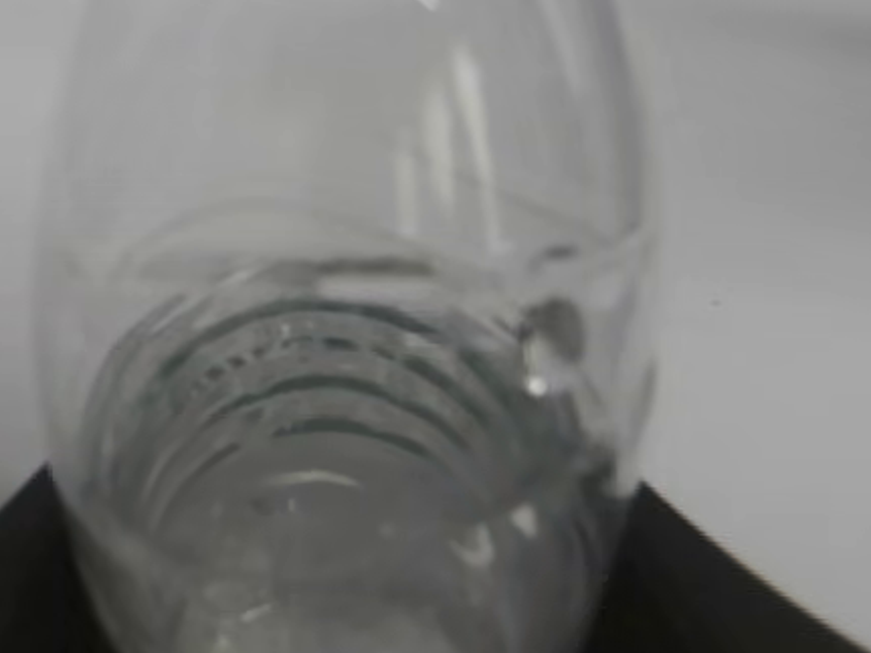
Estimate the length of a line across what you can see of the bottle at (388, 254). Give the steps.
True size ~ 15.8 cm
Edges: (39, 254), (653, 254)
Size in the image = 653 - 39 = 614 px
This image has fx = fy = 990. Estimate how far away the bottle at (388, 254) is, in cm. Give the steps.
Depth = focal length * true size / size in the image = 990 * 15.8 / 614 = 25.5 cm
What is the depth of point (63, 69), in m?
0.319
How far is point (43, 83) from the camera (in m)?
0.308
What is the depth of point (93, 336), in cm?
23.3
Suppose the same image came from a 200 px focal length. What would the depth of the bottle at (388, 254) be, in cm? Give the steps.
Depth = focal length * true size / size in the image = 200 * 15.8 / 614 = 5.1 cm
